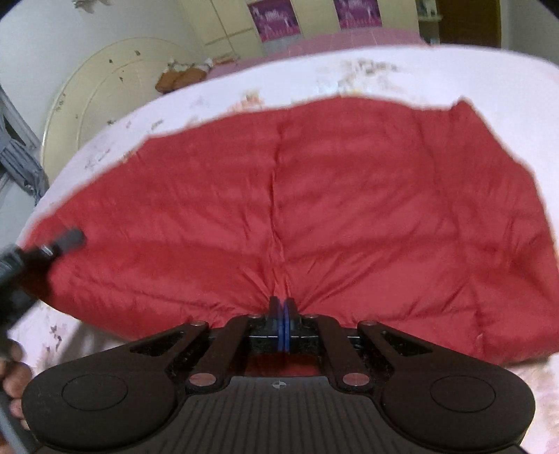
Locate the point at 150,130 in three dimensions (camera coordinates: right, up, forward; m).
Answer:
(-0.307, 0.263, 0.517)

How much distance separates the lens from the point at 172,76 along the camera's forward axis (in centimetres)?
151.7

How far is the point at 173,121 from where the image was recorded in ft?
1.608

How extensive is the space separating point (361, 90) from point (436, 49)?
0.334m

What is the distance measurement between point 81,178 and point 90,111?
3.130 ft

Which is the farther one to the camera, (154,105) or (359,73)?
(154,105)

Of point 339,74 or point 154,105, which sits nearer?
point 339,74

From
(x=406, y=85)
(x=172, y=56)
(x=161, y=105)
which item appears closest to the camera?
(x=406, y=85)

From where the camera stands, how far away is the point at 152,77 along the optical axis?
1455 mm

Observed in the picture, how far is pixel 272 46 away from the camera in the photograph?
1.947 metres

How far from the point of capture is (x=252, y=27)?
1786 millimetres

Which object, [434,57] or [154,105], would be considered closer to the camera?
[434,57]

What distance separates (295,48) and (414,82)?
1.532m

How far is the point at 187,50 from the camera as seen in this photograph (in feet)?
5.746

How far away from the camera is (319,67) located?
1.510 ft

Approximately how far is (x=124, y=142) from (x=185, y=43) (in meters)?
1.972

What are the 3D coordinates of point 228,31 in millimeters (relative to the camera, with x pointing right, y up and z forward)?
(-511, 1977, 1833)

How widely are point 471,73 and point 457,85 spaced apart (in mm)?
101

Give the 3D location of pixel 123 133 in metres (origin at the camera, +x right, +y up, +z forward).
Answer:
(-0.442, 0.305, 0.589)

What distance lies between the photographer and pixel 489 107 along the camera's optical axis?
0.274 metres

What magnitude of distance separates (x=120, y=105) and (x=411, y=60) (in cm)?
162.9

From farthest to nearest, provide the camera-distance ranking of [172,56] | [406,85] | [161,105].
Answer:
[172,56] → [161,105] → [406,85]

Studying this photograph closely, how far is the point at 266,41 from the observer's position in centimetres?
190.4
